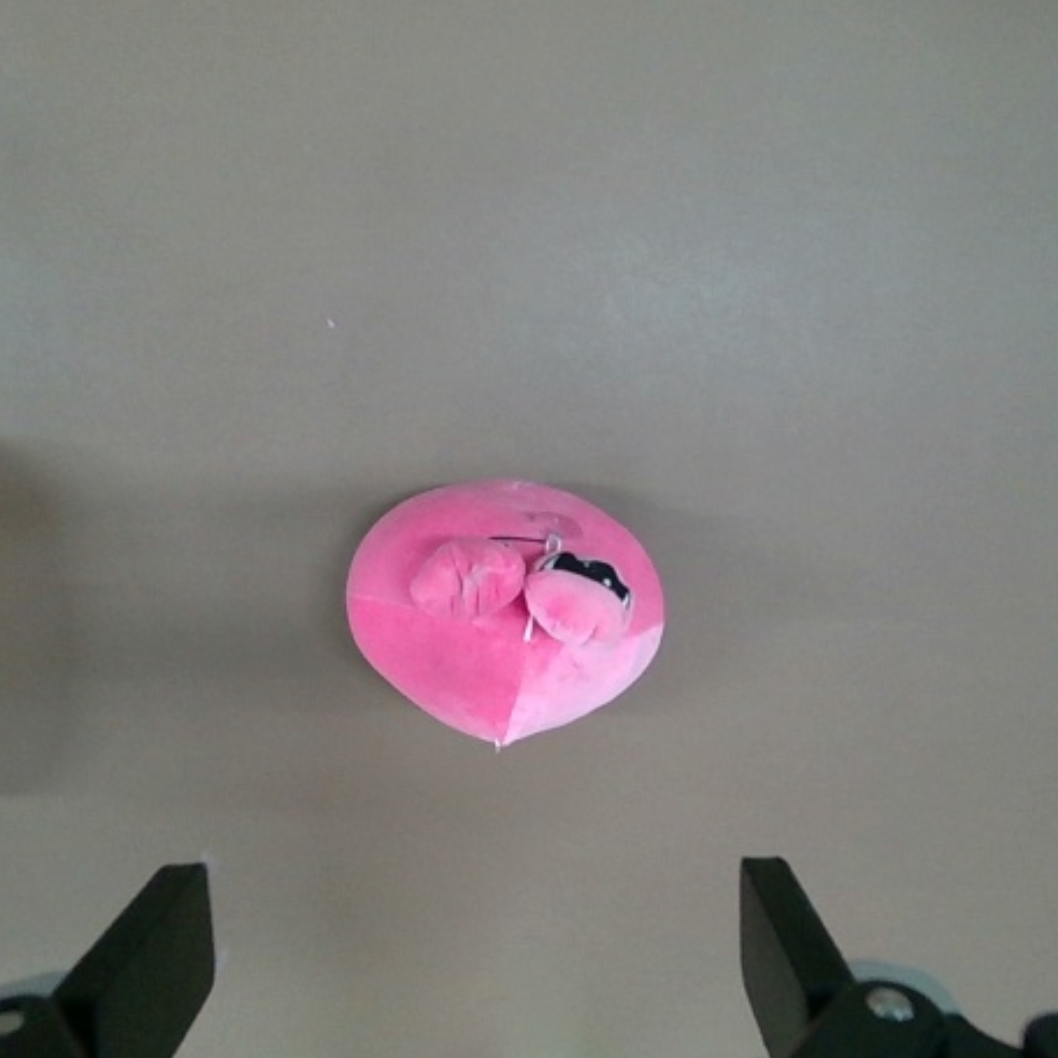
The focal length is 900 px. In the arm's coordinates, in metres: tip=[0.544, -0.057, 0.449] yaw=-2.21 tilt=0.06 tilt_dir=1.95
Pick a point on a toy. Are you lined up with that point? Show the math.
Toy: pixel (508, 603)
Spot straight below the gripper: (528, 566)
Offset right in the picture ~ -0.010 m
Offset up in the picture ~ -0.019 m
Picture right, in the arm's axes = (cos(yaw), sin(yaw)) = (cos(-2.21), sin(-2.21)) = (-0.597, -0.803)
Picture up, in the arm's axes = (-sin(yaw), cos(yaw)) = (0.803, -0.597)
Move = offset right * picture right + offset up * picture up = -0.010 * (-0.597, -0.803) + (-0.019) * (0.803, -0.597) = (-0.009, 0.019) m
New position = tip + move = (0.544, -0.057) + (-0.009, 0.019) = (0.535, -0.038) m
Length of the move = sqrt((-0.009)**2 + 0.019**2) = 0.021 m
Lined up (within 0.02 m)? 0.021 >= 0.02, so no
